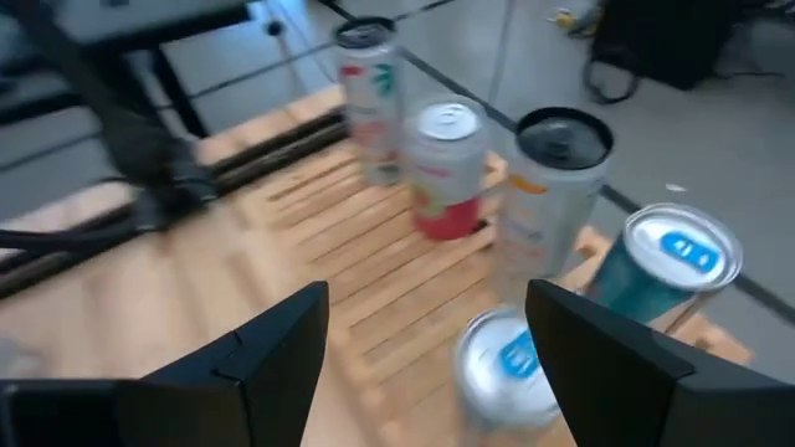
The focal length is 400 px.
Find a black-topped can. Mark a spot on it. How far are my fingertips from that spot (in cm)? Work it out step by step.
Where the fingertips would meet: pixel (432, 294), depth ≈ 10.9 cm
Black-topped can: pixel (559, 159), depth ≈ 21.9 cm
Forward = object depth − fingertip depth = 21.9 − 10.9 = 11.0 cm
Right of the fingertips ≈ 8.0 cm
Down from the fingertips ≈ -5.5 cm
Straight-line distance = √(forward² + right² + down²) = √(11.0² + 8.0² + (-5.5)²) = 14.7 cm
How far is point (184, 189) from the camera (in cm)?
65.3
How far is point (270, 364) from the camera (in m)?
0.067
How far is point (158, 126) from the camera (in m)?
0.581
